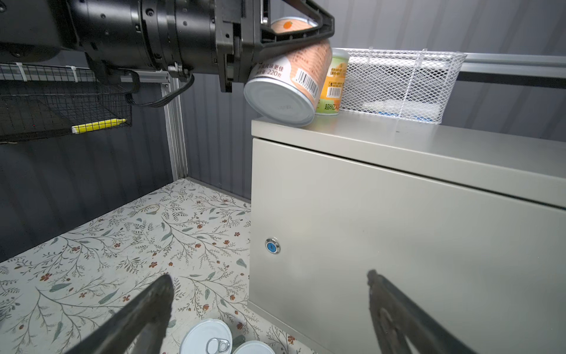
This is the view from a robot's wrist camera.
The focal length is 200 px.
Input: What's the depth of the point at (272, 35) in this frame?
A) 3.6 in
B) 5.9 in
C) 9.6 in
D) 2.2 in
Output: B)
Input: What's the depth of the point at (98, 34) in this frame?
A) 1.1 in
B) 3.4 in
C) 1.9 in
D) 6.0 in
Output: D)
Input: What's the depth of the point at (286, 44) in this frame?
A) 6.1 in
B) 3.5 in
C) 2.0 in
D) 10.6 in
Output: A)
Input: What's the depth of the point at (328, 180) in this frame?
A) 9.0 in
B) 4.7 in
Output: A)
